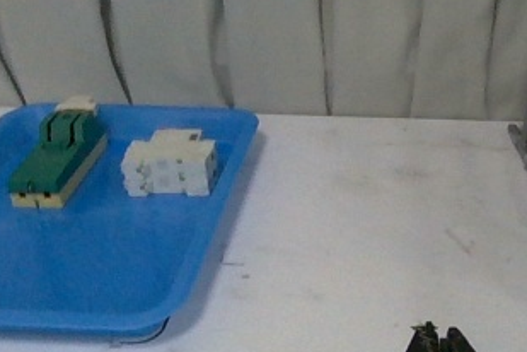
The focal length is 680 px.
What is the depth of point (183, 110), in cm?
71.6
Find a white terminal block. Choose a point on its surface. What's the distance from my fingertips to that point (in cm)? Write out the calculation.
Where the fingertips would meet: at (425, 326), depth ≈ 10.2 cm
White terminal block: at (174, 163), depth ≈ 60.6 cm
Forward = object depth − fingertip depth = 60.6 − 10.2 = 50.4 cm
Right of the fingertips ≈ -17.9 cm
Down from the fingertips ≈ -3.8 cm
Straight-line distance = √(forward² + right² + down²) = √(50.4² + (-17.9)² + (-3.8)²) = 53.6 cm
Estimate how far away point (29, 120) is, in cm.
71.6
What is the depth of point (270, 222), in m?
0.579
